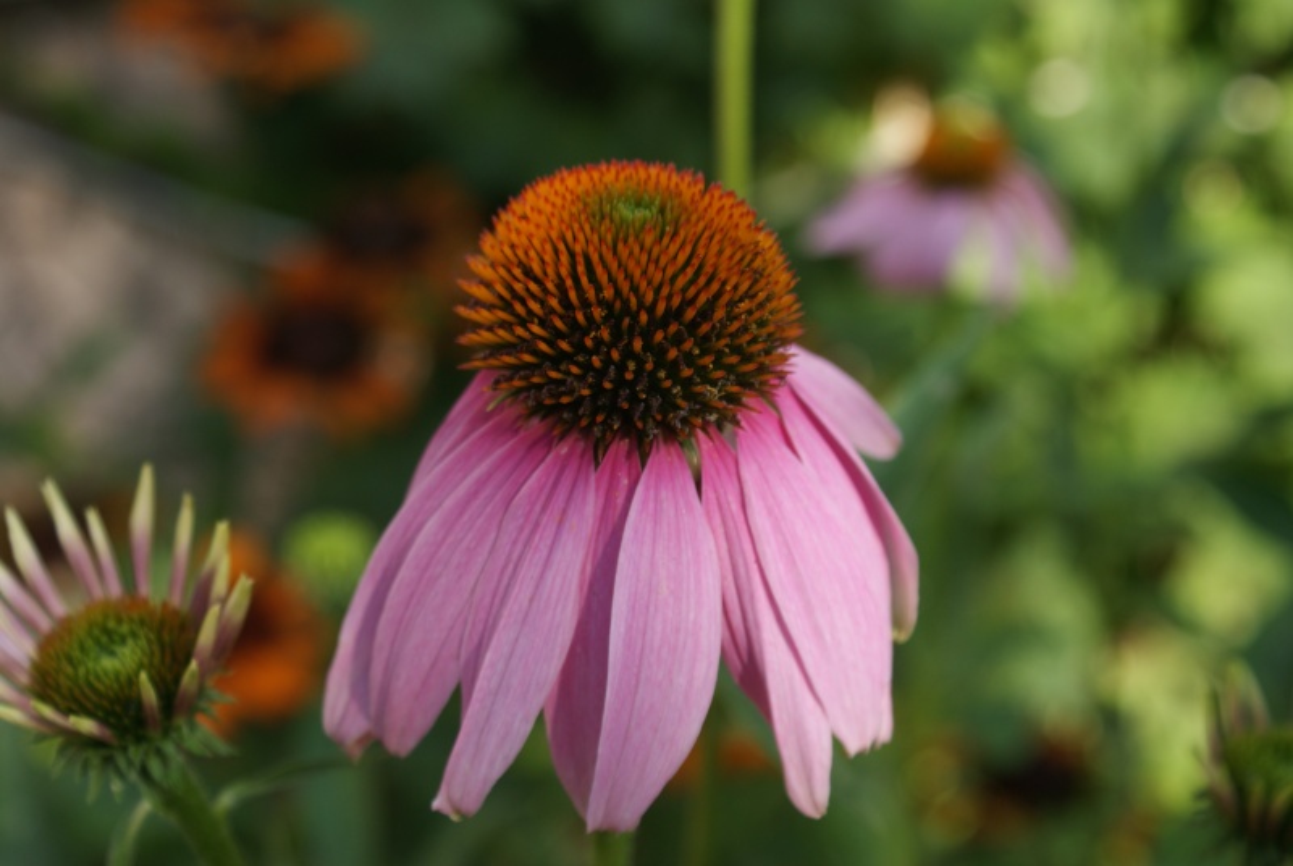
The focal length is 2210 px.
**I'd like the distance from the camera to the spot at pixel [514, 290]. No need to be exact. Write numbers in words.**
two hundred fifty-four millimetres

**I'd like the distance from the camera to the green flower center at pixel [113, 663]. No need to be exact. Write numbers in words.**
two hundred forty-eight millimetres

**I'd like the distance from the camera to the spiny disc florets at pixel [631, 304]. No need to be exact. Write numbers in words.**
two hundred fifty millimetres

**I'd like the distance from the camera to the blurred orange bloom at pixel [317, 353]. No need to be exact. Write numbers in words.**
five hundred eighty-two millimetres

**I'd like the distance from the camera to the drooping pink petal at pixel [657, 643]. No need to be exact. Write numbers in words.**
two hundred twenty-two millimetres

